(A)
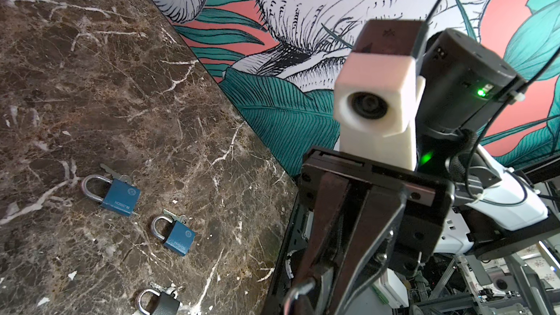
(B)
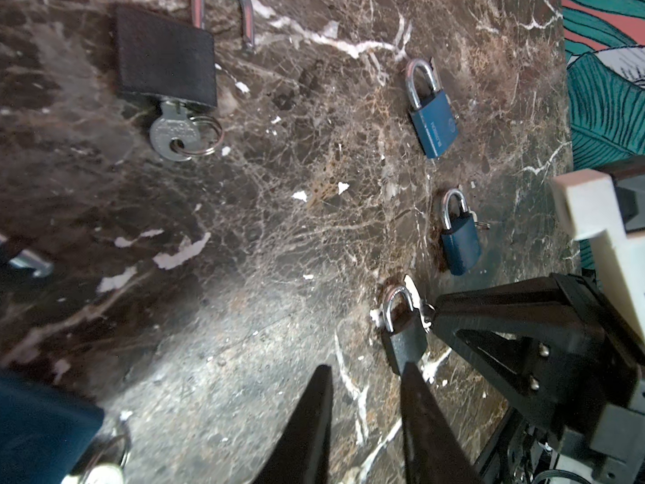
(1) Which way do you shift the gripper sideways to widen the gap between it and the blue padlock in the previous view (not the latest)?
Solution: Right.
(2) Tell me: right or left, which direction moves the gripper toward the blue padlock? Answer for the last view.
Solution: Right.
